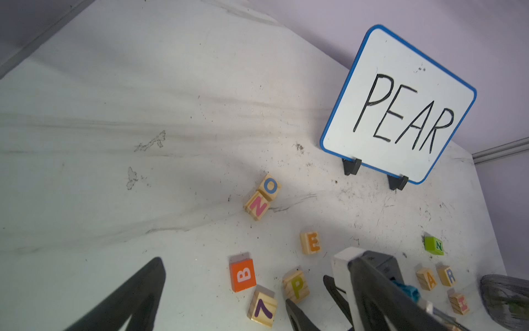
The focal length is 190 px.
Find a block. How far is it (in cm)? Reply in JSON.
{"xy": [241, 269], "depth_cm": 23.9}
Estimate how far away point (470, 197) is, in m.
0.579
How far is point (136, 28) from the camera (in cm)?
31.1
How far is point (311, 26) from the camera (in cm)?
50.2
